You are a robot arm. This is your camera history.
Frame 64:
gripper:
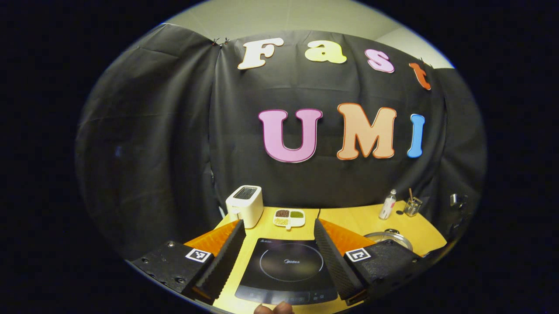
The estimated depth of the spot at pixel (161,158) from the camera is 44 centimetres.
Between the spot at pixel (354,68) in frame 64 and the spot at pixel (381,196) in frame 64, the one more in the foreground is the spot at pixel (354,68) in frame 64.
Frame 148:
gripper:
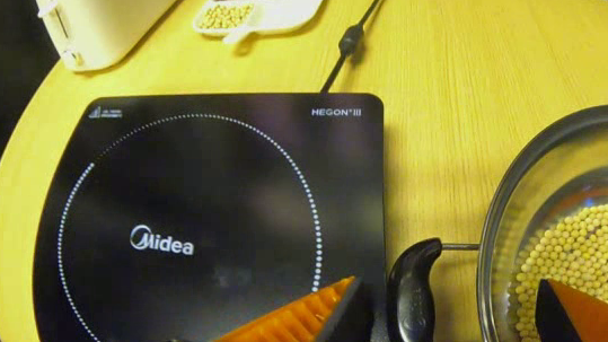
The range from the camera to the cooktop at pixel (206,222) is 19 centimetres.
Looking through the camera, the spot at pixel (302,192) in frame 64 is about 71 centimetres away.
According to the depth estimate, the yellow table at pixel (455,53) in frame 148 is 31 centimetres from the camera.
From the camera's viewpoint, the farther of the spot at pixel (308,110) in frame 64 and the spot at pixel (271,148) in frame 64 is the spot at pixel (271,148) in frame 64.
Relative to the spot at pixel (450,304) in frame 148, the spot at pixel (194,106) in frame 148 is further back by 5 centimetres.
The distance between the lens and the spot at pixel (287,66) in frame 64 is 56 centimetres.
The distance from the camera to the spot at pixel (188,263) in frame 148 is 18 centimetres.
